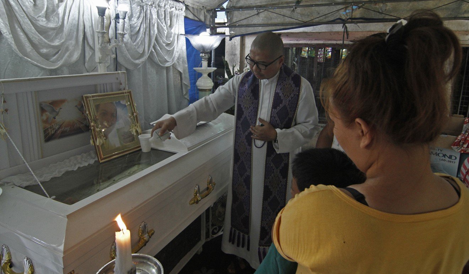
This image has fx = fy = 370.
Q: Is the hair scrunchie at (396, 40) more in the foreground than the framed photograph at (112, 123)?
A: Yes.
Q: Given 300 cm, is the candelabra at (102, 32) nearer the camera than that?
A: Yes.
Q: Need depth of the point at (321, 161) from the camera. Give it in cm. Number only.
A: 112.6
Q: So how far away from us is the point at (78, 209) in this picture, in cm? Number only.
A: 116.1
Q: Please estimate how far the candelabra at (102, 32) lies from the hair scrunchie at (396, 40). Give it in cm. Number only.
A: 134.6
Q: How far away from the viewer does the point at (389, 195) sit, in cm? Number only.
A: 77.6
